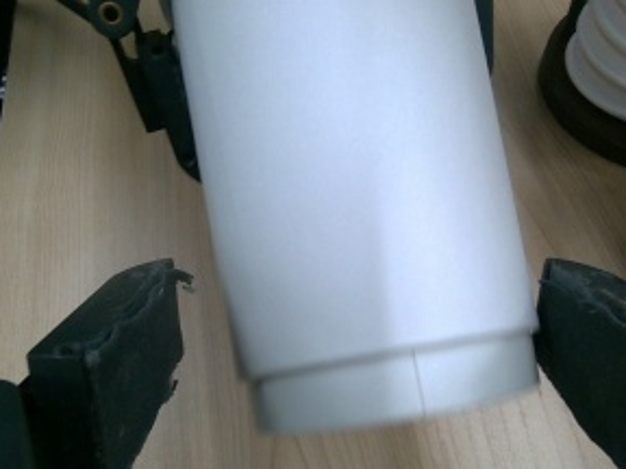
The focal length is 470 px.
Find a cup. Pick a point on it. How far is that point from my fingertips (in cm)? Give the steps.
Where the fingertips would meet: pixel (355, 296), depth ≈ 11.2 cm
Cup: pixel (348, 196), depth ≈ 8.2 cm
Forward = object depth - fingertip depth = 8.2 - 11.2 = -3.0 cm
Right of the fingertips ≈ -0.4 cm
Down from the fingertips ≈ -1.9 cm
Total distance = √(forward² + right² + down²) = √((-3.0)² + (-0.4)² + (-1.9)²) = 3.6 cm
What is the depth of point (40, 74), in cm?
26.9
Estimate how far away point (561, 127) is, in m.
0.22
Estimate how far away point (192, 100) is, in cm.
10.6
